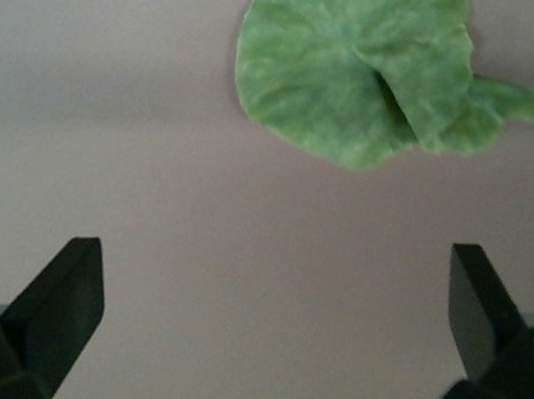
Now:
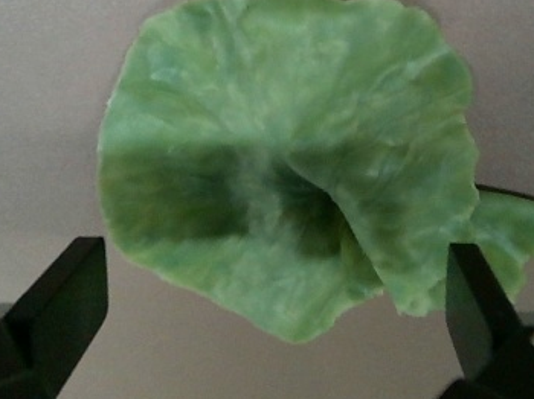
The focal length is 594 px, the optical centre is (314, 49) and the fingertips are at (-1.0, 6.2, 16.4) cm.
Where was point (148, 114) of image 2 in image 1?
[270, 23]
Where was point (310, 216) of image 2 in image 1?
[369, 88]
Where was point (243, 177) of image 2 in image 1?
[326, 64]
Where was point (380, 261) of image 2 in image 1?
[411, 115]
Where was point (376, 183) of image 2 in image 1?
[409, 66]
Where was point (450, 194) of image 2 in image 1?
[455, 73]
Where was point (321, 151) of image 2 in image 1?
[375, 46]
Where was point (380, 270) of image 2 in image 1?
[411, 121]
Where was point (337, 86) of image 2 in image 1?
[387, 4]
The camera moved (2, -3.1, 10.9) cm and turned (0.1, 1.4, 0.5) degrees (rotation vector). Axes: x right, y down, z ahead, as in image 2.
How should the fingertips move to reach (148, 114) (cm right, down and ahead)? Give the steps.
Match in image 1: (270, 23)
Lens distortion: small
Corrected for the turn = (270, 23) rotated by (-0.1, -1.4, -0.5) degrees = (255, 24)
Parallax in x = 255 − 148 = 107 px
Pixels from centre = 255 − 314 = -59 px
Depth = (focal length × move right − pixels from centre × move ahead) / parallax = (594 × 2 − (-59) × 10.9) / 107 = (1188 − (-643.1)) / 107 = 1831.1 / 107 = 17.1 cm
Right of the camera = (x − centre x) × depth / focal length = (148 − 314) × 17.1 / 594 = -4.8 cm
Down from the camera = (y − centre y) × depth / focal length = (114 − 49) × 17.1 / 594 = 1.9 cm
Offset = (right, down, depth) − fingertips = (-4.8, 1.9, 17.1) − (-1.0, 6.2, 16.4) = (-3.8, -4.3, 0.7) cm
Would the fingertips close on that exact spot? no
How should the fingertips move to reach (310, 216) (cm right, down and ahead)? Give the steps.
Match in image 1: (369, 88)
Lens distortion: small
Corrected for the turn = (369, 88) rotated by (-0.1, -1.4, -0.5) degrees = (355, 89)
Parallax in y = 89 − 216 = -127 px
Pixels from centre = 89 − 49 = 40 px
Depth = (focal length × move down − pixels from centre × move ahead) / parallax = (594 × (-3.1) − 40 × 10.9) / (-127) = (-1841.4 − 436) / (-127) = -2277.4 / (-127) = 17.9 cm
Right of the camera = (x − centre x) × depth / focal length = (310 − 314) × 17.9 / 594 = -0.1 cm
Down from the camera = (y − centre y) × depth / focal length = (216 − 49) × 17.9 / 594 = 5.0 cm
Offset = (right, down, depth) − fingertips = (-0.1, 5.0, 17.9) − (-1.0, 6.2, 16.4) = (0.9, -1.2, 1.5) cm
Would the fingertips close on that exact spot? no
